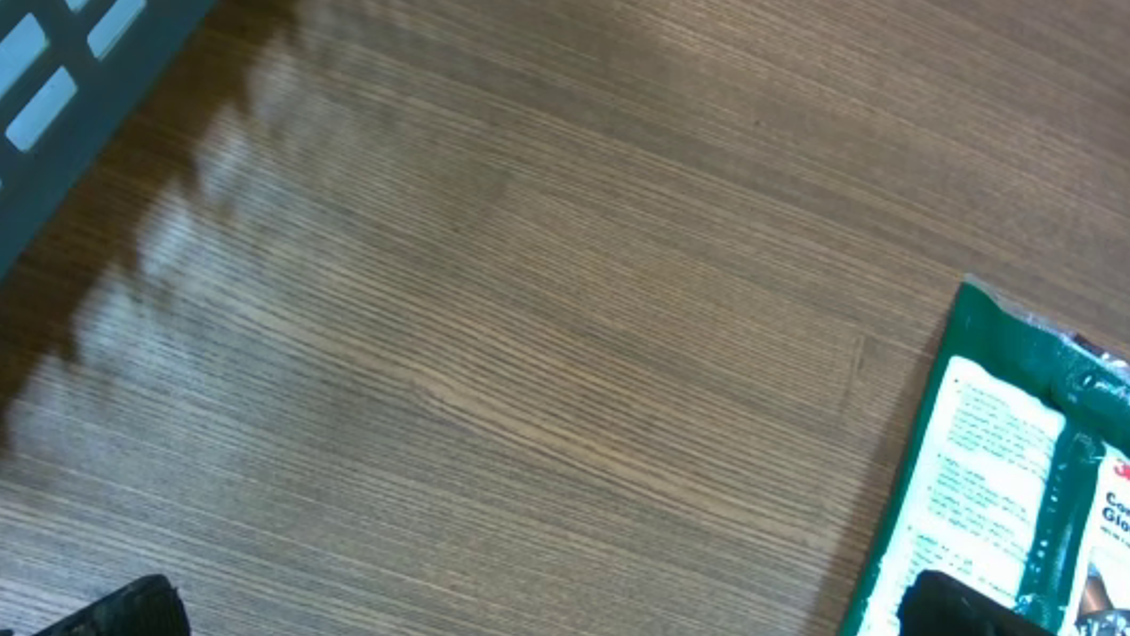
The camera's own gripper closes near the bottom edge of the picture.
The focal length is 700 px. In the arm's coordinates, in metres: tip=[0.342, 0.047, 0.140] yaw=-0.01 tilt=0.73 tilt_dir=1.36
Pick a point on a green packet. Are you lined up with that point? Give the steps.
Green packet: at (1050, 477)
Where the gripper would land if lowered straight down: (468, 573)
Error right in the image ≈ 0.230 m
Error up in the image ≈ 0.037 m
Image right, in the arm's axes = (cos(yaw), sin(yaw)) = (cos(-0.01), sin(-0.01)) = (1.000, -0.010)
Image up, in the arm's axes = (-sin(yaw), cos(yaw)) = (0.010, 1.000)
Move = error right * image right + error up * image up = 0.230 * (1.000, -0.010) + 0.037 * (0.010, 1.000) = (0.230, 0.035) m
Target = tip + move = (0.342, 0.047) + (0.230, 0.035) = (0.572, 0.082) m
Distance to move = sqrt(0.230^2 + 0.035^2) = 0.233 m
Lined up (within 0.02 m)? 0.233 >= 0.02, so no
